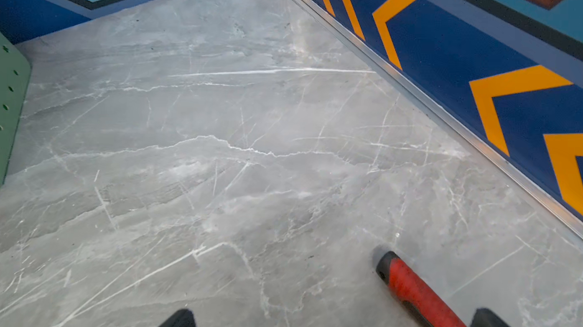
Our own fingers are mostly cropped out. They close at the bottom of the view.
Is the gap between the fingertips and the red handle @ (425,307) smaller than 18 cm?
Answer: Yep
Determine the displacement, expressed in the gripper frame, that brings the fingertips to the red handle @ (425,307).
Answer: Right: 5.4 cm / down: 5.1 cm / forward: 4.4 cm
